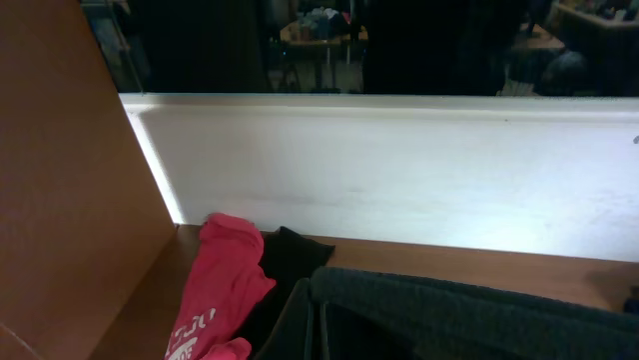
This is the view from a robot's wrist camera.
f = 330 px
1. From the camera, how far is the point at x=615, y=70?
59.1 cm
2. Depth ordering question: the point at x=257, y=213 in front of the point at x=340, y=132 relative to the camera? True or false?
false
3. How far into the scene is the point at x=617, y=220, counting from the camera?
71.2 cm
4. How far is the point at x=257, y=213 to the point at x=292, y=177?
17.1 cm
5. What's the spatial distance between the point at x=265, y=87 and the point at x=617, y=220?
83.9 cm
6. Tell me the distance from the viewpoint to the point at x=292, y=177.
79.0 cm
